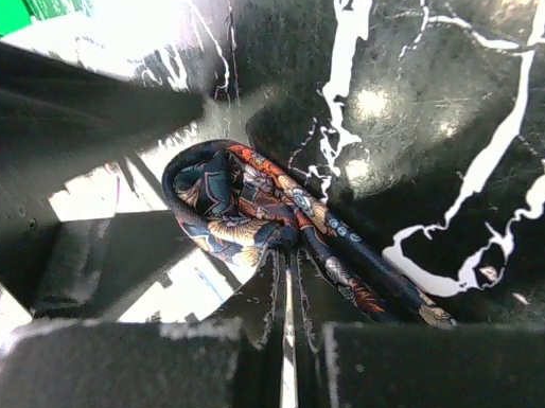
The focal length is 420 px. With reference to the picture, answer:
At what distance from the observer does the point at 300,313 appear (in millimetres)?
86

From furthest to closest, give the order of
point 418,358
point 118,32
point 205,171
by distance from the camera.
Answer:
1. point 118,32
2. point 205,171
3. point 418,358

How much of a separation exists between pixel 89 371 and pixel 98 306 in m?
0.153

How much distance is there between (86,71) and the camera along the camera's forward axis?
150 millimetres

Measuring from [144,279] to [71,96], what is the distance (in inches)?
3.10

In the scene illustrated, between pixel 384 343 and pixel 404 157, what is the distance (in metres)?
0.059

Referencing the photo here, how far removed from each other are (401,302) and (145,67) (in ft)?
0.541

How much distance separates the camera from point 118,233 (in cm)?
19.5

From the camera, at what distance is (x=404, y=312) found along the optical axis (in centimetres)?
11.0

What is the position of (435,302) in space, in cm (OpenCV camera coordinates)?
(4.2, 2.5, 10.4)

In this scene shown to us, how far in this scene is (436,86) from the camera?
6.8 centimetres

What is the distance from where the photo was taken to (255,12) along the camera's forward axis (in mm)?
101

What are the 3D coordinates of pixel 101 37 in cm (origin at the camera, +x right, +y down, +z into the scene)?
(-10.2, -9.9, 24.9)

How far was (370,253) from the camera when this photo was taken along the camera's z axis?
114mm

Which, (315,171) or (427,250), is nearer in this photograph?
(427,250)

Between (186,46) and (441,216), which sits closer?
(441,216)

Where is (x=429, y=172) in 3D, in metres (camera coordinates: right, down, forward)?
(0.031, -0.006, 0.081)

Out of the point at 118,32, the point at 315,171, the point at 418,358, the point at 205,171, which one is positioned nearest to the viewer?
the point at 418,358

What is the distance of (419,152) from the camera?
0.080 meters

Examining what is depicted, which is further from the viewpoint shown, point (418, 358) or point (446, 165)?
point (446, 165)

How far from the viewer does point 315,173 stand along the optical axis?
12.0cm

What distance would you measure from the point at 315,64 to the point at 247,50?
30 mm

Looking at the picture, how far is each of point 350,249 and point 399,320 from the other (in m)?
0.023
